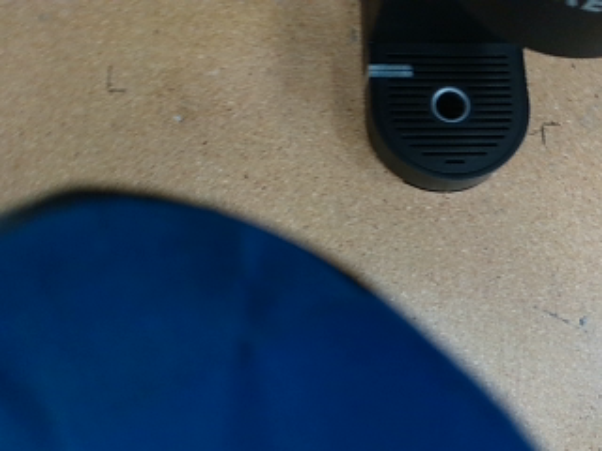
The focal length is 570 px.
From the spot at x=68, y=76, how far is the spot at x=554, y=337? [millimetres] 409 millimetres
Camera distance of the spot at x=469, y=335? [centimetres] 41.4 centimetres
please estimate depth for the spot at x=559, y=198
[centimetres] 44.3 centimetres
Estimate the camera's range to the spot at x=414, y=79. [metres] 0.428 metres
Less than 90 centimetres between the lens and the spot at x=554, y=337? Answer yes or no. yes
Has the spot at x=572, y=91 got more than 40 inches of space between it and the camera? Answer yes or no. no
